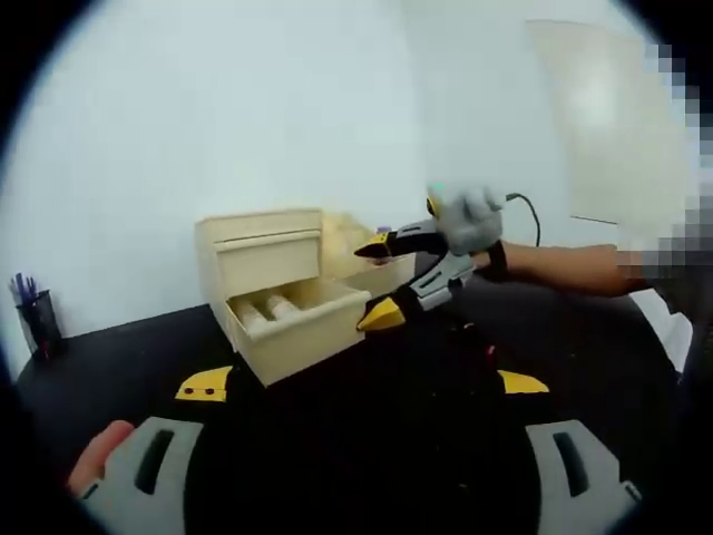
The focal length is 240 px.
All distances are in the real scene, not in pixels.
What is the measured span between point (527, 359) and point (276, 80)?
0.64 meters

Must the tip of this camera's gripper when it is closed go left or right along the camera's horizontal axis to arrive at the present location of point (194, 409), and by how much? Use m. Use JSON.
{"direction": "left", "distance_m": 0.057}

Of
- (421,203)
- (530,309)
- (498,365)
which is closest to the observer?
(498,365)

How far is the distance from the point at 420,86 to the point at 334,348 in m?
0.95

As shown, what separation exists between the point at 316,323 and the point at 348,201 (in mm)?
434

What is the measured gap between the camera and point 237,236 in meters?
0.21

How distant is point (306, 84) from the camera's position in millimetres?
424

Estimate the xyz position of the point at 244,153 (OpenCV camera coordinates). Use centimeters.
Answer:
(-22.1, -21.6, 37.2)

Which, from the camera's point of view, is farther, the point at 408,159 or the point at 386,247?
the point at 408,159

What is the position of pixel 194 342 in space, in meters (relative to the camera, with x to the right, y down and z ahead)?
(-0.211, 0.096, 0.233)

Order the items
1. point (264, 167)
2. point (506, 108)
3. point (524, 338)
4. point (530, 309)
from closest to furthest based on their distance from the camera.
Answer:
point (524, 338) → point (530, 309) → point (264, 167) → point (506, 108)

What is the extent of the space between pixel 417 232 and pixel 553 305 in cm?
26.5

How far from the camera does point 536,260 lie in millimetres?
225

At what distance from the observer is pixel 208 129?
1.013 ft

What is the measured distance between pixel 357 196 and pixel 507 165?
486mm

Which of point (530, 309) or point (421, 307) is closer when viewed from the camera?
point (421, 307)

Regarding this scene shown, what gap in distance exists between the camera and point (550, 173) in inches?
19.10

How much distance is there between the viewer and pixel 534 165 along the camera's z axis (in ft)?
1.70

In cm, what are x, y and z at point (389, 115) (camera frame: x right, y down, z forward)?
(9.1, -48.4, 63.9)

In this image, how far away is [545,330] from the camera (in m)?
0.22

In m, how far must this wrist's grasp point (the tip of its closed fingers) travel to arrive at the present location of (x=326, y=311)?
0.09

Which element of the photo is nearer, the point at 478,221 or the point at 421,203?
the point at 478,221

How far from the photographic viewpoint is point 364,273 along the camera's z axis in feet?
1.15

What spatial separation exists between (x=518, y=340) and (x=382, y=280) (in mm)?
228

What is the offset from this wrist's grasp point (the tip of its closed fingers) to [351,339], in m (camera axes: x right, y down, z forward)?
(-0.007, 0.025, 0.114)

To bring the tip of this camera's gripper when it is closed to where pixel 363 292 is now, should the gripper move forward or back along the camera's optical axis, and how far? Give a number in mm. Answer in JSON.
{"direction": "forward", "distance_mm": 114}

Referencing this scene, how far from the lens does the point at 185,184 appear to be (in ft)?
1.00
